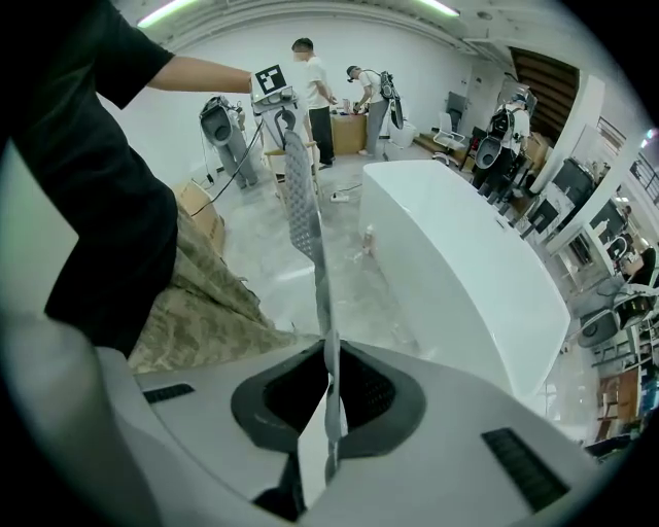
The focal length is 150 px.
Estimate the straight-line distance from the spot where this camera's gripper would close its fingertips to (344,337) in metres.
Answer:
0.898

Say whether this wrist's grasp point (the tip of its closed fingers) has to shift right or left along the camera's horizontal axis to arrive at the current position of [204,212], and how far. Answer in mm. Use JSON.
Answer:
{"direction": "left", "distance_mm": 1106}

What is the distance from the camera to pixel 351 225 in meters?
1.411

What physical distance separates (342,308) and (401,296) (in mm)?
392

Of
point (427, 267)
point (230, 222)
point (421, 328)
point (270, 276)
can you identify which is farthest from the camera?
point (230, 222)

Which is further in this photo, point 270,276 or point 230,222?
point 230,222

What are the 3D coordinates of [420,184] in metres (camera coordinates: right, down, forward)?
(0.561, -0.502, 0.838)

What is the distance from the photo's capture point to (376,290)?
1.063 meters

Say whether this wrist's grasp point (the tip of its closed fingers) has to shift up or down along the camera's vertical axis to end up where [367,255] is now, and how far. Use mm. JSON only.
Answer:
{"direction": "up", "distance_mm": 120}

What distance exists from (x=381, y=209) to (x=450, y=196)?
461 millimetres

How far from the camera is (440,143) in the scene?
2.109 meters

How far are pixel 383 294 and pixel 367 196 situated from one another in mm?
689

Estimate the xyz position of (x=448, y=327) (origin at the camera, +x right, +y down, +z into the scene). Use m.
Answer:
(0.513, 0.280, 0.560)

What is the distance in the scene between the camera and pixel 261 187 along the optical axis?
1897mm

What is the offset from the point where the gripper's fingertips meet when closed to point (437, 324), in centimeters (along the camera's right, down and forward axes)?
(51.6, 24.0, 53.1)

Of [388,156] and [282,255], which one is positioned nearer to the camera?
[282,255]

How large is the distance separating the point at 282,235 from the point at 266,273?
40.6 centimetres

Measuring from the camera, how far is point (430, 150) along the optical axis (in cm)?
256.2

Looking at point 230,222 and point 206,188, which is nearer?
point 230,222

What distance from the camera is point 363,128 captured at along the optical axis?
2.106 m

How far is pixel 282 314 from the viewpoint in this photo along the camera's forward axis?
3.262 feet

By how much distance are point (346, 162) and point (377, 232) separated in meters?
1.872

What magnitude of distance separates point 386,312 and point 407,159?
2799mm

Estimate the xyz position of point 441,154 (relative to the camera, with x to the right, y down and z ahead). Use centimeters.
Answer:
(214.9, -214.8, 229.1)

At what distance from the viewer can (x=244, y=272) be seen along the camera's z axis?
1.182 m

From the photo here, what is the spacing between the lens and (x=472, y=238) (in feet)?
2.039

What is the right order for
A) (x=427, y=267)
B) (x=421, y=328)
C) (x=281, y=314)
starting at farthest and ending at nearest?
(x=281, y=314) → (x=421, y=328) → (x=427, y=267)
